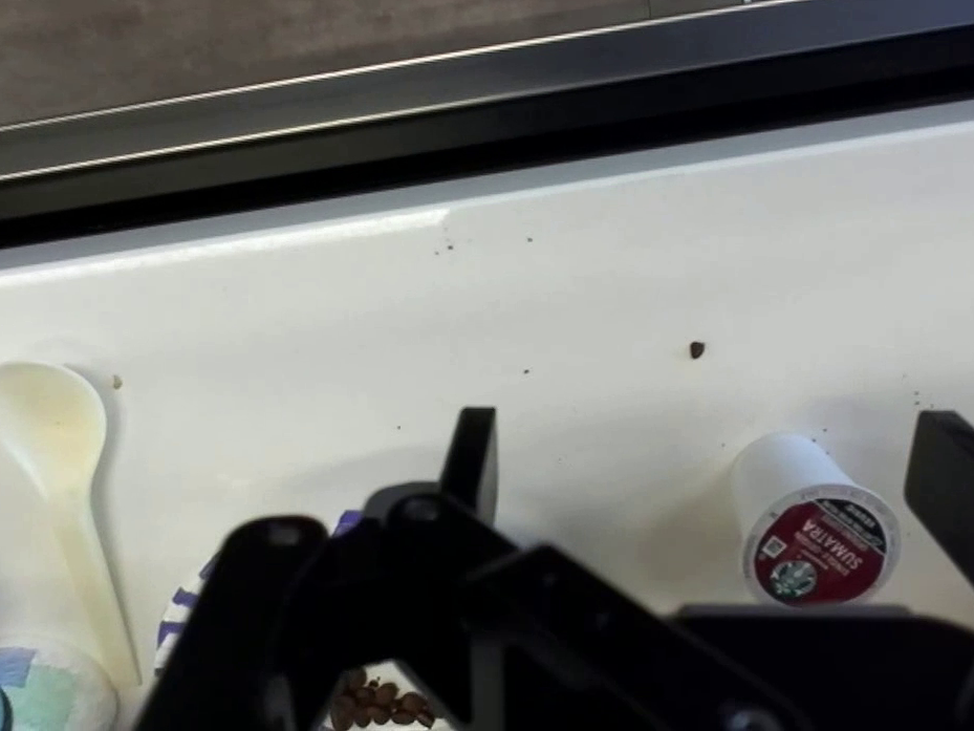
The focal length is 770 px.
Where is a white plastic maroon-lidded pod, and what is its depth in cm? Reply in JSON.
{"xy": [818, 522], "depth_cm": 23.1}
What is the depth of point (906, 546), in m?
0.289
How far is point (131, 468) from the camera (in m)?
0.272
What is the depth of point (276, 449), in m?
0.270
